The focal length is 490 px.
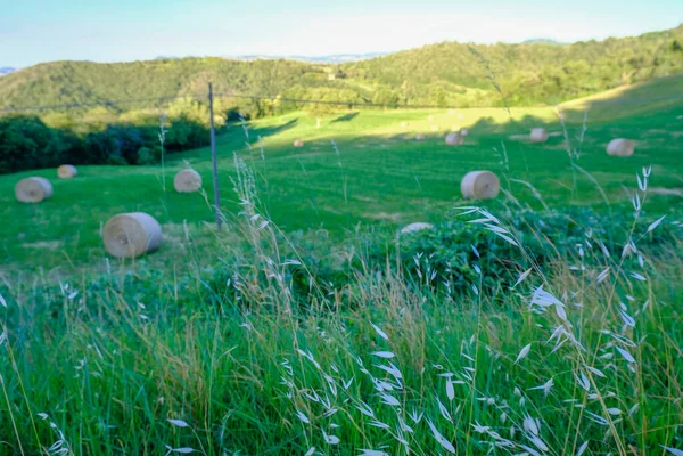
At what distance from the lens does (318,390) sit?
4.31 feet

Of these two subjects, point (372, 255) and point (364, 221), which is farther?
point (364, 221)

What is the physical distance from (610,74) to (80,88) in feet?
143

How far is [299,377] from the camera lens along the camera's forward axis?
1.54m

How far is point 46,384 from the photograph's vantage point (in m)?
1.66

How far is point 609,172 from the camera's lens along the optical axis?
1841cm

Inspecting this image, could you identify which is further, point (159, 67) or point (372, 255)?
point (159, 67)

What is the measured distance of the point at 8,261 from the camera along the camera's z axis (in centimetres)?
1227

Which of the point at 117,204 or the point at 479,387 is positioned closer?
the point at 479,387

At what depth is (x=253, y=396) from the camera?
5.04ft

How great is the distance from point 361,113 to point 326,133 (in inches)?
281

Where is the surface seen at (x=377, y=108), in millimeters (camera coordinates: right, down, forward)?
(3198, -10609, 43844)

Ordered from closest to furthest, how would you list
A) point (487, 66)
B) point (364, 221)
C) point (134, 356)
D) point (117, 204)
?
1. point (134, 356)
2. point (487, 66)
3. point (364, 221)
4. point (117, 204)

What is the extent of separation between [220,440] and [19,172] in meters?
31.7

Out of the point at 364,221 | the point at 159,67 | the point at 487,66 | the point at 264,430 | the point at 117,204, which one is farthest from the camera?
the point at 159,67

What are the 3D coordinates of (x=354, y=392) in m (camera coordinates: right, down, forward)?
(0.04, 0.49, 1.47)

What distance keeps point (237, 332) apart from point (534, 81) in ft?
124

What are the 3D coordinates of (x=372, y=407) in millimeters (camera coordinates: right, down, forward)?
(91, 519, 1422)

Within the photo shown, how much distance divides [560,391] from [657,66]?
44935mm

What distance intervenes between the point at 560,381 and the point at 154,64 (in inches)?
2157

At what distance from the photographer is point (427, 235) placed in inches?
212

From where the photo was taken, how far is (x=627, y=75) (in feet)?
125

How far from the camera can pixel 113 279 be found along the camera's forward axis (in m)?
5.30
